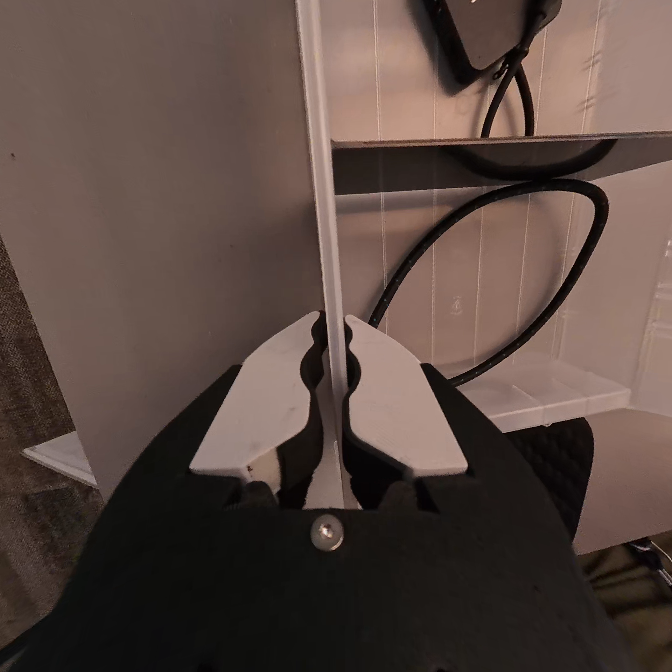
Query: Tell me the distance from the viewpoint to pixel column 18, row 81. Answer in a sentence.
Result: The camera is separated from pixel column 18, row 81 by 13.2 cm.
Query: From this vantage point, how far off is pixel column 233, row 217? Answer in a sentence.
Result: Seen from the camera, pixel column 233, row 217 lies at a depth of 16.3 cm.
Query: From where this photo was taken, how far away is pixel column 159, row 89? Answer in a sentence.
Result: Pixel column 159, row 89 has a depth from the camera of 14.2 cm.
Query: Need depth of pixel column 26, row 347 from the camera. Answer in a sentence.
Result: The z-distance from the camera to pixel column 26, row 347 is 81.9 cm.
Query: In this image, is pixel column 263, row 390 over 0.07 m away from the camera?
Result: Yes
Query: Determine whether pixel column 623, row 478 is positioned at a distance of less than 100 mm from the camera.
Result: No
